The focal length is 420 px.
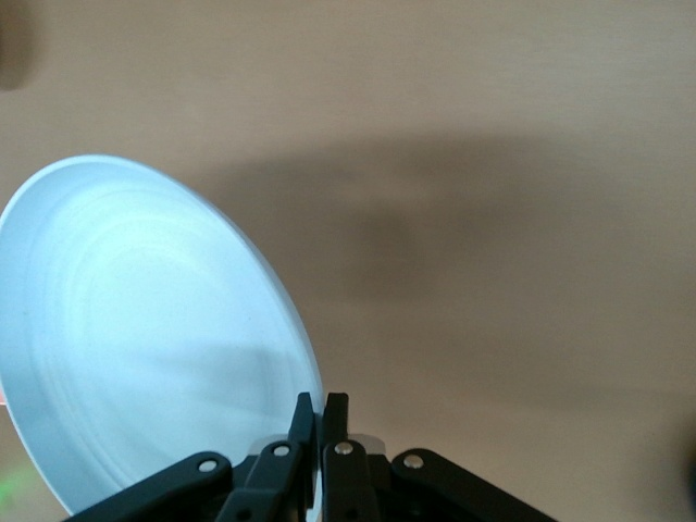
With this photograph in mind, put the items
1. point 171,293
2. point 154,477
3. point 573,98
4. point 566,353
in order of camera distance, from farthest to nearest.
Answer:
point 566,353, point 573,98, point 171,293, point 154,477

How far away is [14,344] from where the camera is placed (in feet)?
0.702

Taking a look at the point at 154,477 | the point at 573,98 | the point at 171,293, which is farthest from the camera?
the point at 573,98

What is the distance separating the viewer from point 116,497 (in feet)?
0.322

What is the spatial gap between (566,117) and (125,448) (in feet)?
1.048

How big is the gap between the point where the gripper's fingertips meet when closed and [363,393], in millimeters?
217

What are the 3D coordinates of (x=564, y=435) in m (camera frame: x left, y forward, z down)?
(-0.169, 0.328, 0.136)

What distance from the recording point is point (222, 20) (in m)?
0.310

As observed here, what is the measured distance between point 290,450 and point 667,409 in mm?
309

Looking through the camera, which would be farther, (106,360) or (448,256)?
(448,256)

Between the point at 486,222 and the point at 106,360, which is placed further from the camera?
the point at 486,222

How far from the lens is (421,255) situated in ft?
1.043

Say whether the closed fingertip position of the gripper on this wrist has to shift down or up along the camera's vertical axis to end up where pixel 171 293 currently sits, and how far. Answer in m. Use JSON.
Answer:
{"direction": "up", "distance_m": 0.046}

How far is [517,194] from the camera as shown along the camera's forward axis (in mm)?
284

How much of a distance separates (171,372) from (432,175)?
20.8cm

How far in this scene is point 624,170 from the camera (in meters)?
0.259

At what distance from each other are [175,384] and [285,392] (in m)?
0.065

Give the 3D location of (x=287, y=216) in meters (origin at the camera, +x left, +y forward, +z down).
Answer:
(0.051, 0.343, -0.037)

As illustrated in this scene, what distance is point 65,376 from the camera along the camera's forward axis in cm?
22.4

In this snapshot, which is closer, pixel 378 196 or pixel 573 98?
pixel 573 98

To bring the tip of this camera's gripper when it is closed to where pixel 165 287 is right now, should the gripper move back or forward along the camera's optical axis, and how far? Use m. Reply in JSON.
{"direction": "forward", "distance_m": 0.027}

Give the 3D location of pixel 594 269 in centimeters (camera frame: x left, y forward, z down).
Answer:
(-16.5, 28.3, 0.4)

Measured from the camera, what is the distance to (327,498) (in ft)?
0.294

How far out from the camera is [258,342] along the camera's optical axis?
7.15 inches

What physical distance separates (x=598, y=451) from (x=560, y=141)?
0.239 metres

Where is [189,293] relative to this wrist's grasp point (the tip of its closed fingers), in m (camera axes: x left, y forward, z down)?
(0.061, 0.024, -0.046)

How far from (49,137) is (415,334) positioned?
0.390m
